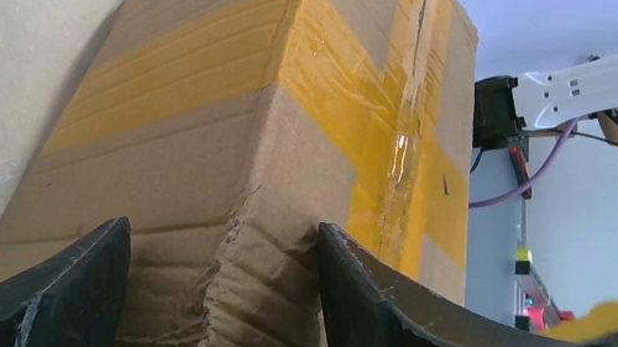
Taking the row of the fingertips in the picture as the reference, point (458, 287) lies below it.
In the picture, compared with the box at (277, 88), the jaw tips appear lower.
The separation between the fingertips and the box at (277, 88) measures 4.7 centimetres.
